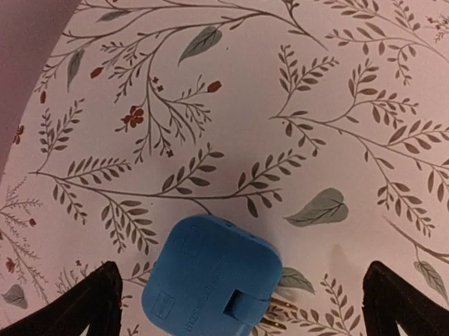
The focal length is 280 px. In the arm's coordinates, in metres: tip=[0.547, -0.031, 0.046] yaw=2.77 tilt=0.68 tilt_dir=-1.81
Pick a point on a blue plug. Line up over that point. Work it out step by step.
Blue plug: at (215, 276)
Spot straight below the gripper: (248, 268)
Offset right in the picture ≈ -0.015 m
Offset up in the picture ≈ -0.004 m
Picture right, in the arm's axes = (cos(yaw), sin(yaw)) = (cos(2.77), sin(2.77)) = (-0.932, 0.363)
Picture up, in the arm's axes = (-sin(yaw), cos(yaw)) = (-0.363, -0.932)
Move = offset right * picture right + offset up * picture up = -0.015 * (-0.932, 0.363) + (-0.004) * (-0.363, -0.932) = (0.015, -0.002) m
Target = tip + move = (0.547, -0.031) + (0.015, -0.002) = (0.562, -0.033) m
Length of the move = sqrt(0.015^2 + (-0.002)^2) = 0.015 m
Already lined up (within 0.02 m)? 0.015 < 0.02, so yes
